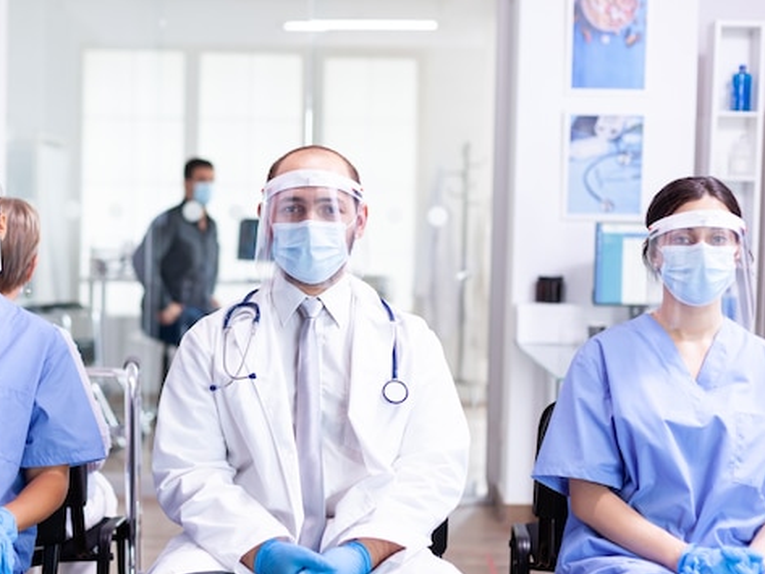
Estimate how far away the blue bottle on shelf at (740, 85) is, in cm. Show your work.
Endpoints: (742, 64), (741, 111)
Real size ≈ 18.9 cm
Apparent size = √((742 - 741)² + (111 - 64)²) = 47 px
Focal length ≈ 1130 px
Distance = focal length × real size / apparent size = 1130 × 18.9 / 47 = 454.4 cm
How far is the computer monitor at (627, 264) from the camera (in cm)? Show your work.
Endpoints: (627, 222), (627, 306)
Real size ≈ 31.6 cm
Apparent size = 306 - 222 = 84 px
Distance = focal length × real size / apparent size = 1130 × 31.6 / 84 = 425.1 cm
